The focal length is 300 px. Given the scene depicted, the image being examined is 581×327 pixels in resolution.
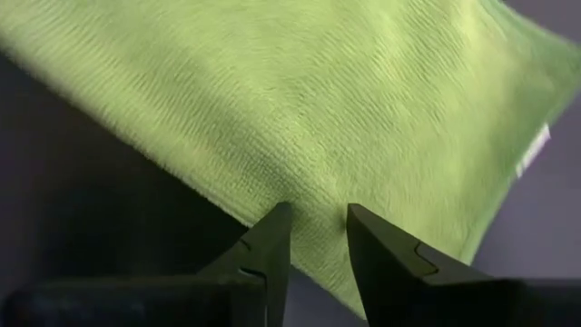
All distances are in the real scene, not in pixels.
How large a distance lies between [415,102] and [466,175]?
0.138ft

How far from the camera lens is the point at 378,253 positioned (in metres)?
0.076

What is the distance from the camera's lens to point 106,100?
0.093 m

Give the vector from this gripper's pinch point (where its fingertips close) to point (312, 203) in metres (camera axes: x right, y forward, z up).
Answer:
(-0.003, 0.001, 0.004)

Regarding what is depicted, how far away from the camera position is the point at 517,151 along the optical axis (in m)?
0.143

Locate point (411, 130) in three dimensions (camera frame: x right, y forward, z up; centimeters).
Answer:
(5.1, 12.6, 1.5)

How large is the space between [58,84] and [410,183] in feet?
0.431

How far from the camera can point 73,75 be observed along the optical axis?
0.296 feet

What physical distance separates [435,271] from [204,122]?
81 mm

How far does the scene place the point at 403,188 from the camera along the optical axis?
0.407ft

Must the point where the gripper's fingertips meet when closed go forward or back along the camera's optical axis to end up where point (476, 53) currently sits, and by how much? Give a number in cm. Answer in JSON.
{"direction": "forward", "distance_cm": 2.6}

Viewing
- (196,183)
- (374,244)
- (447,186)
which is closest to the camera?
(374,244)

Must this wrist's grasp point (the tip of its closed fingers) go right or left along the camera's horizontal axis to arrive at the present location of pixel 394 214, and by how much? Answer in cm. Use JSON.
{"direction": "right", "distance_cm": 3.2}

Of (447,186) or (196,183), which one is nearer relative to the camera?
(196,183)

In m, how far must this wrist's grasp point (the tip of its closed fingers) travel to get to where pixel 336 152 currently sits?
0.025

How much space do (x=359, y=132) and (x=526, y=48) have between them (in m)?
0.100

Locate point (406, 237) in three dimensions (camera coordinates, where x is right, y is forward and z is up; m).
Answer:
(0.030, 0.078, -0.019)

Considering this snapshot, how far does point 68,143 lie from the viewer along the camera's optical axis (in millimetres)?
89

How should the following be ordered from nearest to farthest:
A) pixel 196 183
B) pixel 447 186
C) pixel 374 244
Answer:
pixel 374 244
pixel 196 183
pixel 447 186

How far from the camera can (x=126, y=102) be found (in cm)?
9.5

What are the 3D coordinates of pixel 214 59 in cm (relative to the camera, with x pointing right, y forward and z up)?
(-2.7, 10.3, 3.7)

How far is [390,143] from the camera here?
12.3 cm

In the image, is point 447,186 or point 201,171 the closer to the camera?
point 201,171

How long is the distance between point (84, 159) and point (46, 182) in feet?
0.039

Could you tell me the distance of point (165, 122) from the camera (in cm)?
9.9

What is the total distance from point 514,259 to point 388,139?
9.0 cm
